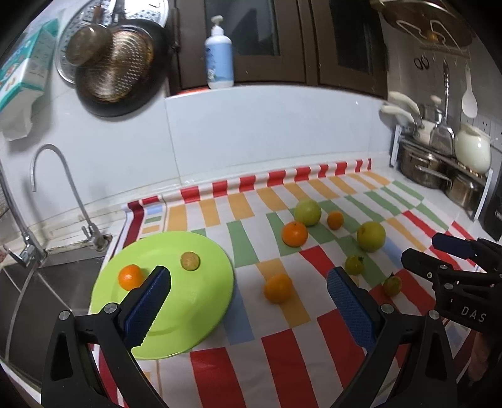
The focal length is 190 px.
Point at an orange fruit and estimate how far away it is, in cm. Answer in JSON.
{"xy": [295, 234], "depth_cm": 28.3}
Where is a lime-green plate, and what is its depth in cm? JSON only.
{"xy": [197, 301], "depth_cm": 21.7}
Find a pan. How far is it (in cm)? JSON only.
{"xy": [114, 85], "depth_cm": 23.7}
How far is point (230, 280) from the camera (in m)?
0.229
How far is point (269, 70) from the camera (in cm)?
40.0
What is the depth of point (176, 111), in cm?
34.5
